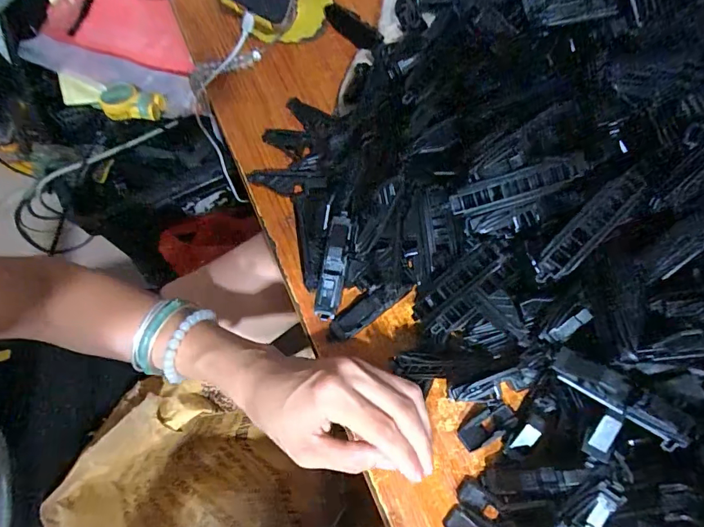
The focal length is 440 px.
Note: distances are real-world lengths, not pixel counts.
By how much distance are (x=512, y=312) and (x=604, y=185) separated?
9.5 centimetres

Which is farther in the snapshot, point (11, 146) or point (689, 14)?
point (11, 146)

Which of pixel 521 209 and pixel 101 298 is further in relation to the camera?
pixel 101 298

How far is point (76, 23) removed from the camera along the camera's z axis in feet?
2.808

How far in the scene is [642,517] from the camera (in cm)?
25.4

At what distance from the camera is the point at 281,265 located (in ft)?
1.154

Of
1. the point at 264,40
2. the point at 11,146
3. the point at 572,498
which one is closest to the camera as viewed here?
the point at 572,498

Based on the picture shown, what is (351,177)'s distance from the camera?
34.3 cm

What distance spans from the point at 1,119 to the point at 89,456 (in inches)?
38.57

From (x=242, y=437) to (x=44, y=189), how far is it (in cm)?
56.0

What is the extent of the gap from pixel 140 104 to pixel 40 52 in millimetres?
242

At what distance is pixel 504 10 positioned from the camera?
0.316m

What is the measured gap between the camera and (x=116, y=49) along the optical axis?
83.3 cm

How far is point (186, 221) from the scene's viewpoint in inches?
31.61

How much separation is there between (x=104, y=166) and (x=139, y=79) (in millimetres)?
211

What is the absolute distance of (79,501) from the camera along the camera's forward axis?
38.1 cm

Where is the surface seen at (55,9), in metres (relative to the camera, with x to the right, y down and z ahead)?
(-0.605, -0.519, 0.870)

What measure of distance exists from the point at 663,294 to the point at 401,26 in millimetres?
313

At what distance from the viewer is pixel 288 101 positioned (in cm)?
39.7

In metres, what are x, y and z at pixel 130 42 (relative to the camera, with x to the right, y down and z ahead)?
(-0.427, -0.424, 0.825)

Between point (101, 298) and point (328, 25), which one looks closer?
point (101, 298)

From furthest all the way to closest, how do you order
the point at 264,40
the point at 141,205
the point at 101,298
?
1. the point at 141,205
2. the point at 264,40
3. the point at 101,298

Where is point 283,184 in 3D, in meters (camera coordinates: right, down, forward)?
(-0.059, -0.067, 0.371)
